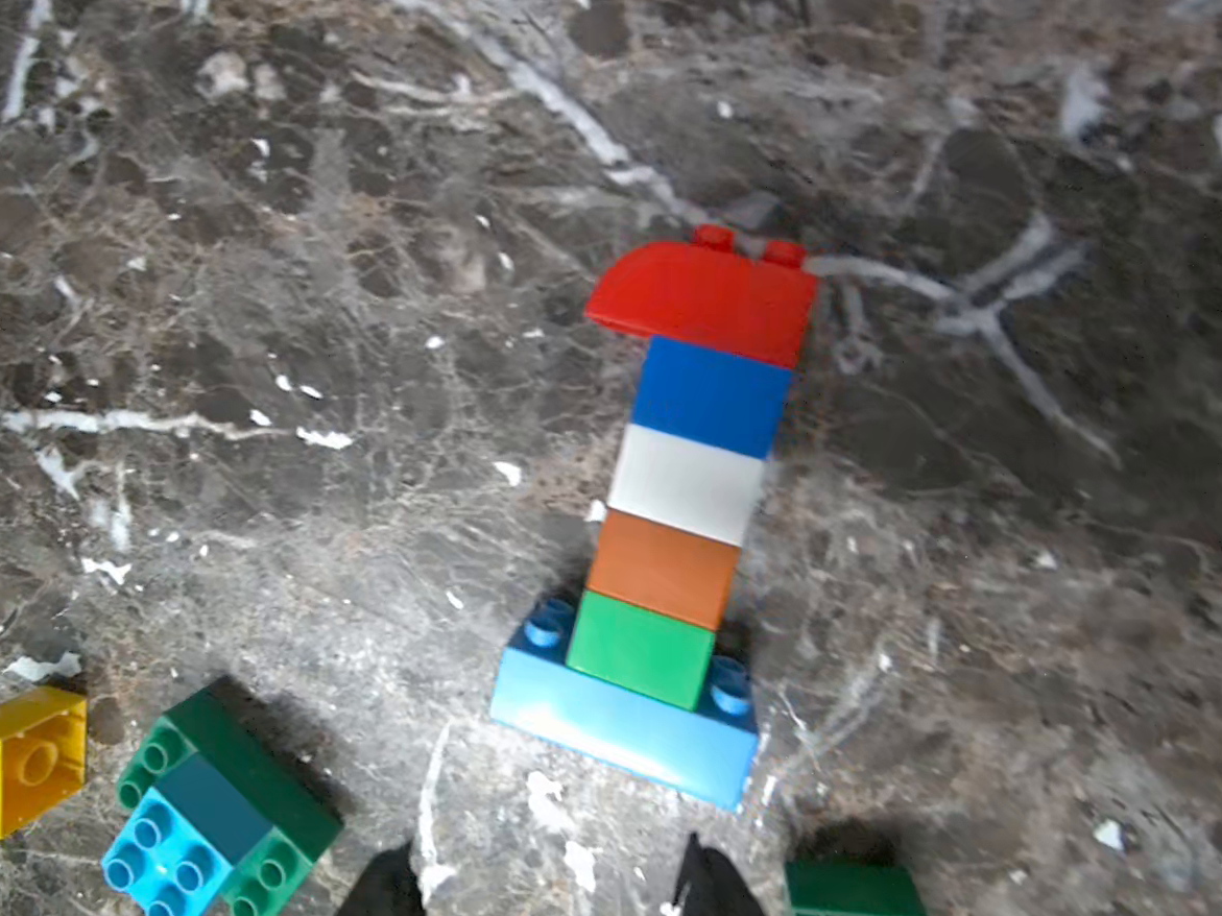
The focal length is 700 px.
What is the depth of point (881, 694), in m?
0.19
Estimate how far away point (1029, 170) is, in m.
0.17
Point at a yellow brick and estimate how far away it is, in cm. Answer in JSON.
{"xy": [17, 748], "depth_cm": 22.1}
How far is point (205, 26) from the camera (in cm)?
20.6
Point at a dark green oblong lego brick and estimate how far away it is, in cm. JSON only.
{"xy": [197, 726], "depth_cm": 22.0}
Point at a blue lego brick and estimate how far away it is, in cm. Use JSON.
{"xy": [712, 395], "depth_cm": 15.7}
